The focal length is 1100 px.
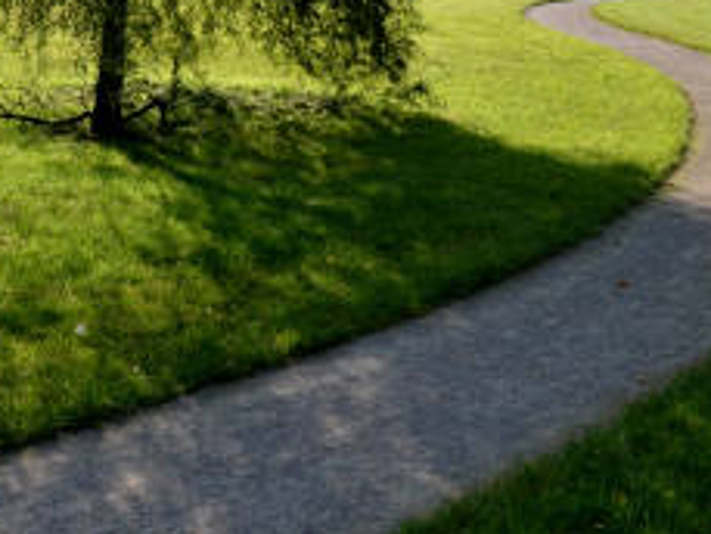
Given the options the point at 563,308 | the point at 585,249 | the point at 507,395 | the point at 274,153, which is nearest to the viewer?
the point at 507,395

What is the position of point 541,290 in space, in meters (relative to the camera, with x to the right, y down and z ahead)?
(1.41, 0.18, 8.19)

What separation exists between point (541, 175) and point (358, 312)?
4711mm

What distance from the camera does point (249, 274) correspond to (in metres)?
8.44

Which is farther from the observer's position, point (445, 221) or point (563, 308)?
point (445, 221)

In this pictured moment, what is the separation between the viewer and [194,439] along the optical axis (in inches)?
231

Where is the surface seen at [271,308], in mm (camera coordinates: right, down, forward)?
(-551, 289, 7681)

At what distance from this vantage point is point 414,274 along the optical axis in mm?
8376

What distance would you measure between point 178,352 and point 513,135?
26.2ft

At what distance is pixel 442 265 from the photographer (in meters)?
8.59

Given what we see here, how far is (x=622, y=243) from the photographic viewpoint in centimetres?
941

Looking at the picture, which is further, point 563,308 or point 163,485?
point 563,308

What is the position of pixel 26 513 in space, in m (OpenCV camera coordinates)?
(-1.45, 1.11, 5.18)

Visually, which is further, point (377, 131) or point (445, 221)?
point (377, 131)

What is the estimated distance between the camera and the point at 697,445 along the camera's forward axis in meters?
5.38

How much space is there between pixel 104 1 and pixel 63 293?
3.12 meters

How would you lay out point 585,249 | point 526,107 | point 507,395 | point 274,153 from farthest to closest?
point 526,107
point 274,153
point 585,249
point 507,395

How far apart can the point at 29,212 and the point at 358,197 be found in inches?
116

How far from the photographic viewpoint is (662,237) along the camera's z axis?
377 inches

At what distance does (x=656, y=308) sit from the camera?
774 cm

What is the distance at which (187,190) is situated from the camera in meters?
10.9

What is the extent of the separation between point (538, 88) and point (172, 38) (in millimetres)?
7255

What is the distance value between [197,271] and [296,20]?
16.4 feet
